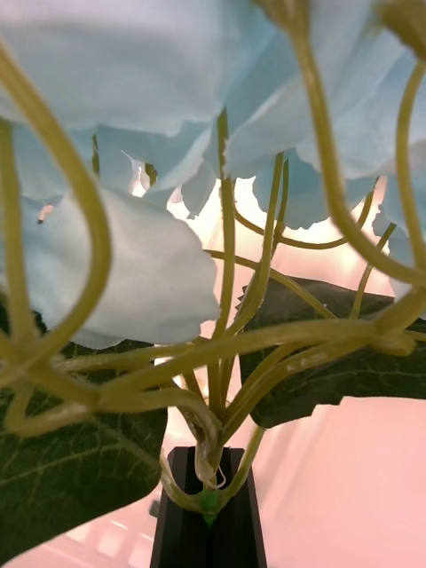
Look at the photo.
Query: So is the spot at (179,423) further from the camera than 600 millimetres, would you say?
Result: No
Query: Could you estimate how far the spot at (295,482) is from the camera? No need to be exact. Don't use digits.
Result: Three hundred six millimetres
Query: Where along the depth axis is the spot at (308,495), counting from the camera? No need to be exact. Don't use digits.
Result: Three hundred seven millimetres
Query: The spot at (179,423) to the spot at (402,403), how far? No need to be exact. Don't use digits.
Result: One hundred eighty-five millimetres
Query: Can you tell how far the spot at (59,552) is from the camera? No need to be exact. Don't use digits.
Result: Three hundred seventy-four millimetres
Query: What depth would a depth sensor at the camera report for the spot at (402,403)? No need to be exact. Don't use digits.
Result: Two hundred seventy-five millimetres
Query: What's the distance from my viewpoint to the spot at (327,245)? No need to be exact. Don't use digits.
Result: Two hundred fifty-seven millimetres
